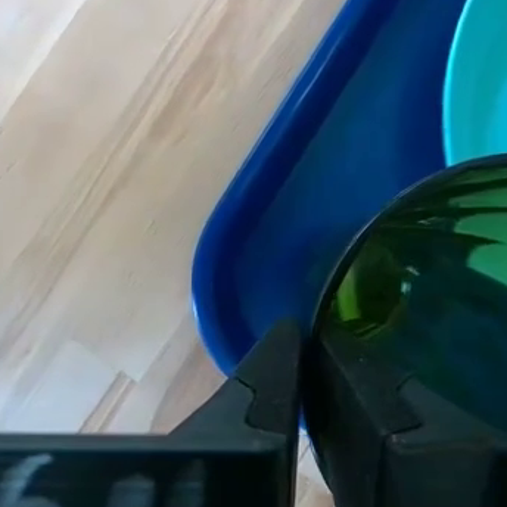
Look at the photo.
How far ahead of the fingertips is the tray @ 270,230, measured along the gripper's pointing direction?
Around 148 mm forward.
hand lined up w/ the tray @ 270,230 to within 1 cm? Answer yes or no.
No.
